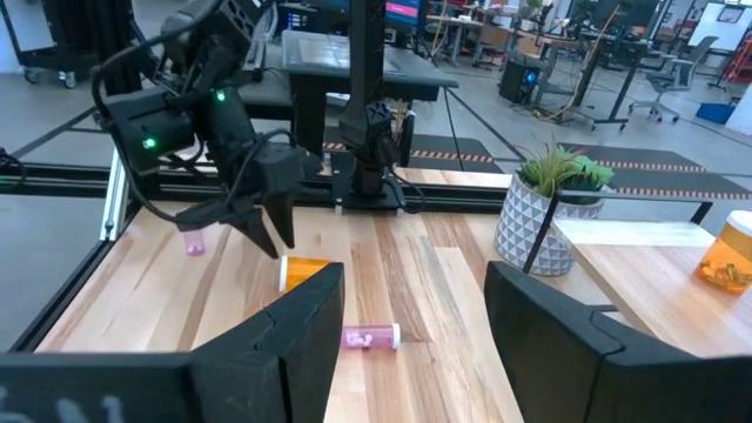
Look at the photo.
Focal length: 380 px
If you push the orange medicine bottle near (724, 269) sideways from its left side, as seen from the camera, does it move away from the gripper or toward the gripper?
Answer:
Away from the gripper
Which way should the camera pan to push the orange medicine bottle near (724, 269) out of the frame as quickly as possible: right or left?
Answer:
Left
